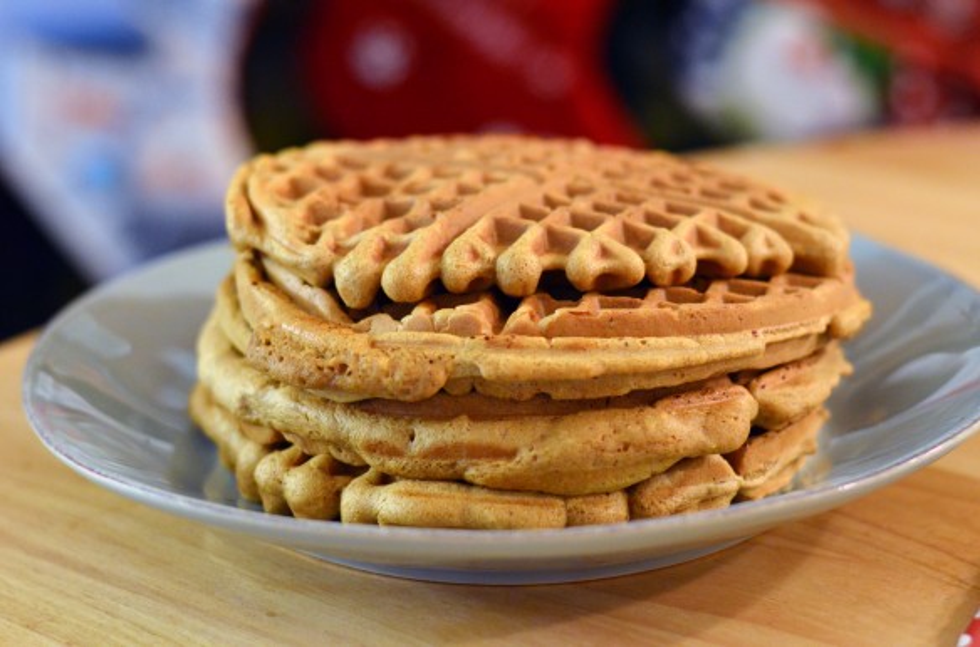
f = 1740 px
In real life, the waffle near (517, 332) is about 17.3 cm long.
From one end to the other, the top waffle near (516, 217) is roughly 17.5 cm.
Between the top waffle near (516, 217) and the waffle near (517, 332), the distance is 6.5 cm.
